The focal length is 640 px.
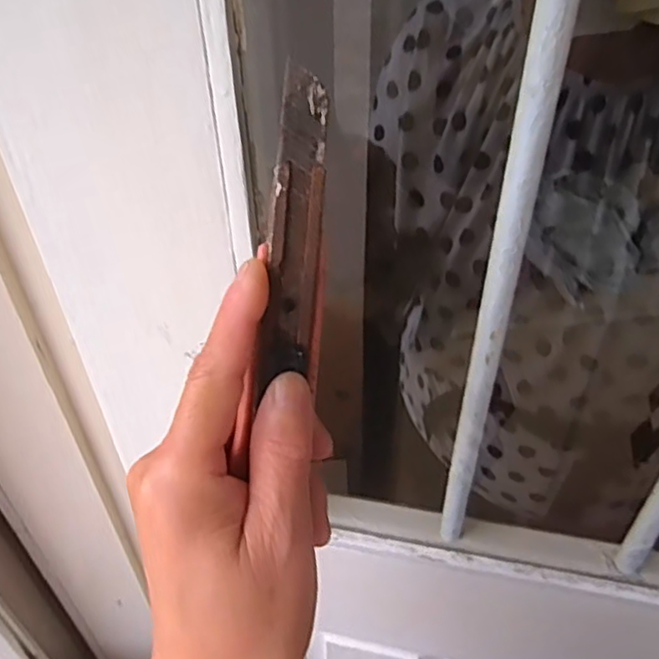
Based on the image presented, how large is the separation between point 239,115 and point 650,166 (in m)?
0.379

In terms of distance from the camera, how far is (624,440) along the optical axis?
615 millimetres

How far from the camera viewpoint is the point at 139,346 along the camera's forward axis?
13.36 inches

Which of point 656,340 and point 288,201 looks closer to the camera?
point 288,201

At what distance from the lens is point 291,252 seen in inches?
9.34

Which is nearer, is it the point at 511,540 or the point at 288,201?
the point at 288,201

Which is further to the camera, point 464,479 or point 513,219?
point 464,479

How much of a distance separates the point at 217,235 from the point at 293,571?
5.66 inches

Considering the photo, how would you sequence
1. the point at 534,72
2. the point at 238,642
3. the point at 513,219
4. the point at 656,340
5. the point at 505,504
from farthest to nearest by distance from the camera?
the point at 505,504 → the point at 656,340 → the point at 513,219 → the point at 534,72 → the point at 238,642

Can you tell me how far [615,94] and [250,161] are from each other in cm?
35.7

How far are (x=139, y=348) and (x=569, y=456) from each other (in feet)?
1.551

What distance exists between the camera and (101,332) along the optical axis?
1.117ft

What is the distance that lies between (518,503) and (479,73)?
0.445 meters

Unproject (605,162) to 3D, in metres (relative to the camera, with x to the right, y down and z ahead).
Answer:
(0.215, -0.132, 0.505)

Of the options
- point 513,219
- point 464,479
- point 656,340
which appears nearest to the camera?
point 513,219

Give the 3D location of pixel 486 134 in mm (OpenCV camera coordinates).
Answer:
(134, -168, 544)

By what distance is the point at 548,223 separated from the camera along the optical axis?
1.773 ft

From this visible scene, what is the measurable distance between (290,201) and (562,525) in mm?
577

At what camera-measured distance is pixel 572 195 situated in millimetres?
523

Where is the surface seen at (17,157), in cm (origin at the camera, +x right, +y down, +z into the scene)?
(-14.0, -7.7, 27.0)

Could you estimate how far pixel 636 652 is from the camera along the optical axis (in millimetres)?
498

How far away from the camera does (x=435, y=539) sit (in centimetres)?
44.7

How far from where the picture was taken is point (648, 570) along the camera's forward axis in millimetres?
433
